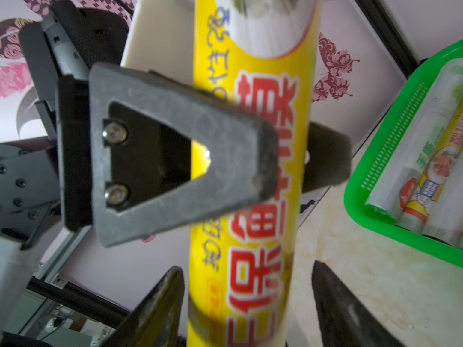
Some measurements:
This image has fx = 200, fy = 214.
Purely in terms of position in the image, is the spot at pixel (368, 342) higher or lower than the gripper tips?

lower

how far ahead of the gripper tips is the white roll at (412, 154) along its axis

0.231 m

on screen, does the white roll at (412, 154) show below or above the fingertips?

above

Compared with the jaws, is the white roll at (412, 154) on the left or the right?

right

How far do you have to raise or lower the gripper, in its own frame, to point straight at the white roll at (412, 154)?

down by 0.048 m

